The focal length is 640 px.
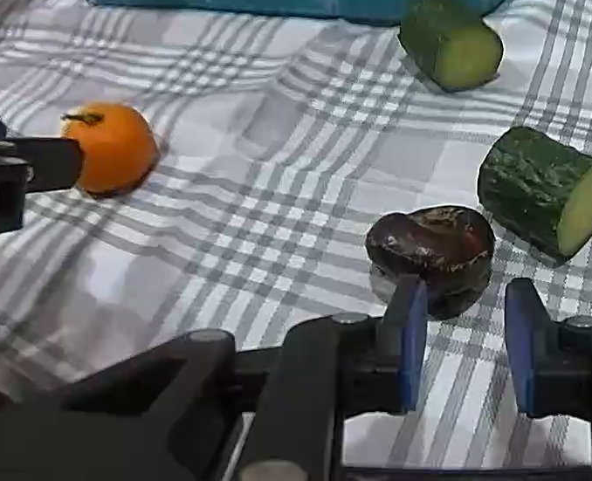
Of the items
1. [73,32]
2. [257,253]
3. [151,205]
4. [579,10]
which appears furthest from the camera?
[73,32]

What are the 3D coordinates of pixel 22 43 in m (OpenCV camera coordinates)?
(-0.192, -0.121, 0.403)

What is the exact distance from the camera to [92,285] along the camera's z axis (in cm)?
25.3

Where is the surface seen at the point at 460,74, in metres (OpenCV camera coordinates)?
(0.074, -0.076, 0.285)

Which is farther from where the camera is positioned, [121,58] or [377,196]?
[121,58]

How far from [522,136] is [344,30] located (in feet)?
0.50

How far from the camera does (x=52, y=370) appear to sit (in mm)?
227

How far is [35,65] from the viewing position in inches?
14.87

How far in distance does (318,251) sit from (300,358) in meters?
0.15

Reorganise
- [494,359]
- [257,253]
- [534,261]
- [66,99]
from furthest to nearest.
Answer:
[66,99], [257,253], [534,261], [494,359]

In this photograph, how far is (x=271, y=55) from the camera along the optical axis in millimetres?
340

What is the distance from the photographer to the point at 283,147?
0.28 meters

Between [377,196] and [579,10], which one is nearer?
[377,196]

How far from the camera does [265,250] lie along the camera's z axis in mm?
249

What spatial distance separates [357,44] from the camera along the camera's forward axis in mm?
321

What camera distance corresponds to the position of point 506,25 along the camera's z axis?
31.2 cm

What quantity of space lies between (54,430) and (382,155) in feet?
0.72

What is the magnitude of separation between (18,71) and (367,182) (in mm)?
249

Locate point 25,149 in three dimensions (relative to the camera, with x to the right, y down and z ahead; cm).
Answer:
(-9.7, -2.7, 21.6)

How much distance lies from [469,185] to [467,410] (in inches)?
3.82

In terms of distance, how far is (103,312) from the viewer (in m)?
0.24

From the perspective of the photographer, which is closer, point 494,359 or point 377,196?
point 494,359

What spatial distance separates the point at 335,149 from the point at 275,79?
57 millimetres
